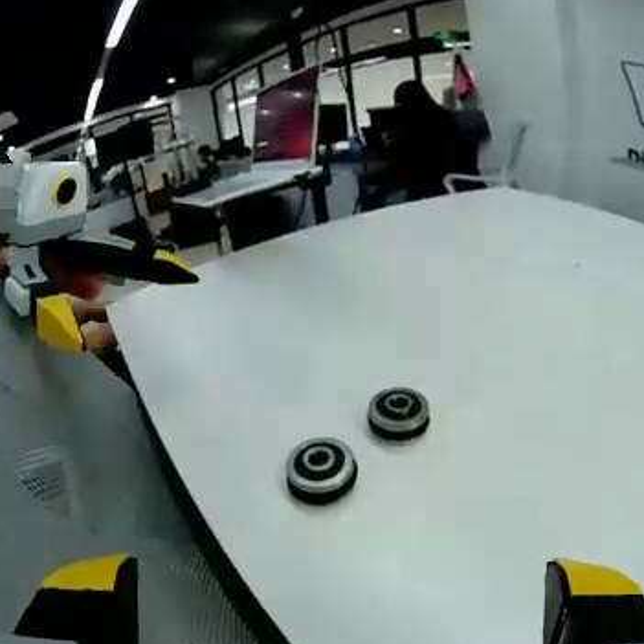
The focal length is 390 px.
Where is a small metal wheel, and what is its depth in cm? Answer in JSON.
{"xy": [320, 468], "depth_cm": 22.0}
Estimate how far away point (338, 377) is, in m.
0.323
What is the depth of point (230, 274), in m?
0.558
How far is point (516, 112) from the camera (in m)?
1.727
